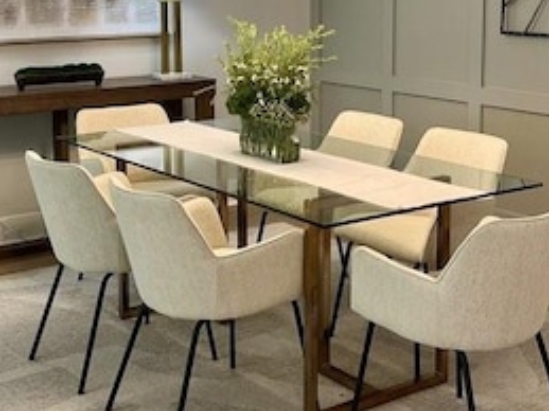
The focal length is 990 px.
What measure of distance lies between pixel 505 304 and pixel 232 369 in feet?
4.06

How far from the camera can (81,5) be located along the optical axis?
516 centimetres

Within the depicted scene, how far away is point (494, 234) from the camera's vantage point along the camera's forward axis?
2.52 metres

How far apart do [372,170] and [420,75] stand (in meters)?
2.15

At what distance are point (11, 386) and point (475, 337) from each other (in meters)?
1.67

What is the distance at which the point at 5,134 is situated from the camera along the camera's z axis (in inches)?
201

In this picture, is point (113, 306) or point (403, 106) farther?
point (403, 106)

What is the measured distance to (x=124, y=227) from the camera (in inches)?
117

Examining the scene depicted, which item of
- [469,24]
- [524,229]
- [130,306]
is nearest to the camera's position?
[524,229]

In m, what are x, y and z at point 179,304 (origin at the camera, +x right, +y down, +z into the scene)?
(-0.27, 0.28, 2.93)

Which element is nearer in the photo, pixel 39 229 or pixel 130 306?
pixel 130 306

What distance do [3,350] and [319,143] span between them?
1419 millimetres

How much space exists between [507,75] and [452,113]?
17.6 inches

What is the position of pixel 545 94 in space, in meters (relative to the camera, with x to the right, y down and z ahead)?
(1.31, -0.54, 4.72)

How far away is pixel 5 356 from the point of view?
376 centimetres

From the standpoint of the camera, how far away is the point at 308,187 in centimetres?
315

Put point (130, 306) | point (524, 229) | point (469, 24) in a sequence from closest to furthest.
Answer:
point (524, 229), point (130, 306), point (469, 24)

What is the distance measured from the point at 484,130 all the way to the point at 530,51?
51cm

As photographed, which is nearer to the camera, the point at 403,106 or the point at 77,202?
the point at 77,202

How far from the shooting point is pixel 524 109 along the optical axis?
4.83 metres

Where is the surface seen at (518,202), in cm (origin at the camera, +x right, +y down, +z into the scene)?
(124, -2, 503)

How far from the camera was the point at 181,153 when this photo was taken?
12.2 feet

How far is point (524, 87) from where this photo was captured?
4818 millimetres
